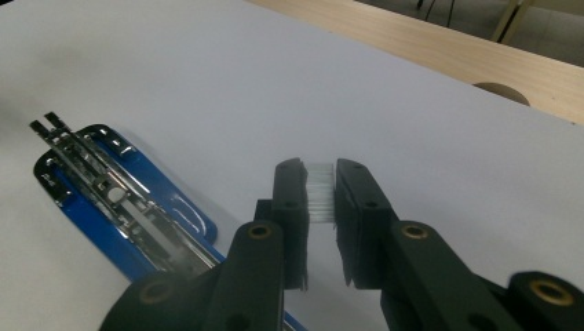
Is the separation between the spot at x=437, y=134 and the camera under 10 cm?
no

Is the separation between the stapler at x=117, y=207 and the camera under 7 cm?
no

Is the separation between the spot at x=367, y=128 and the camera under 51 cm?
yes

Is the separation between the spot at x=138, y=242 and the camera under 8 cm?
no

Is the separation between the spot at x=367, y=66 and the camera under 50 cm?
yes

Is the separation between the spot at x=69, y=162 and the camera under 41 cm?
yes

